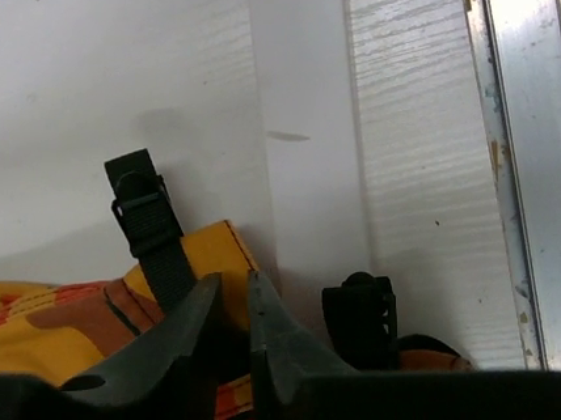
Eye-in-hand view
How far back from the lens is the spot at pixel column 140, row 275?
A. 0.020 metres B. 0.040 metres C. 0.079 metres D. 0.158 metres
D.
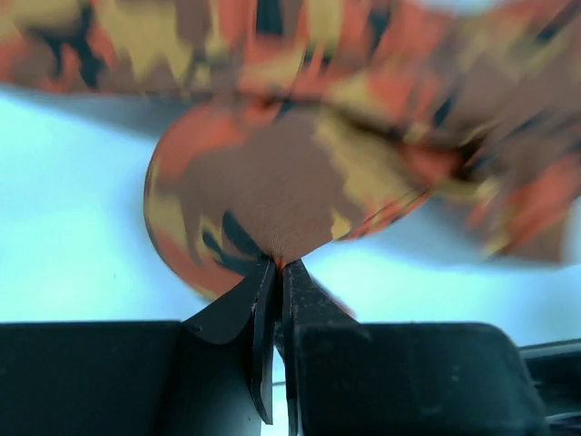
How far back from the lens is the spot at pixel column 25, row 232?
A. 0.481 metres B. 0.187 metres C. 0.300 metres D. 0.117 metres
C.
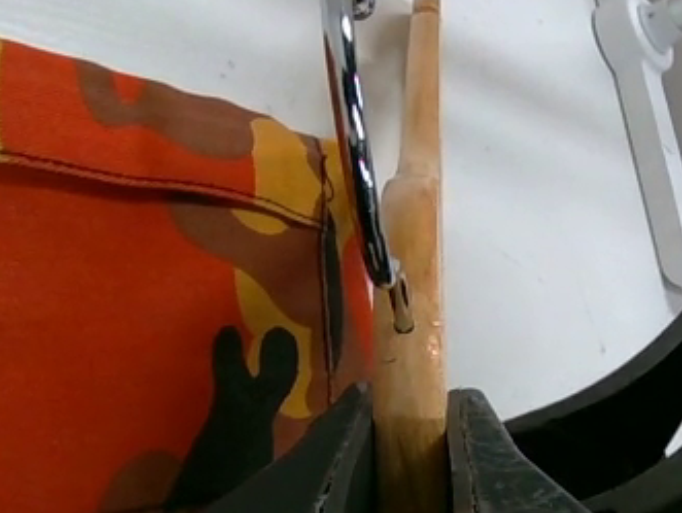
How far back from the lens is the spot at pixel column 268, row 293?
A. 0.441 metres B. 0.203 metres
B.
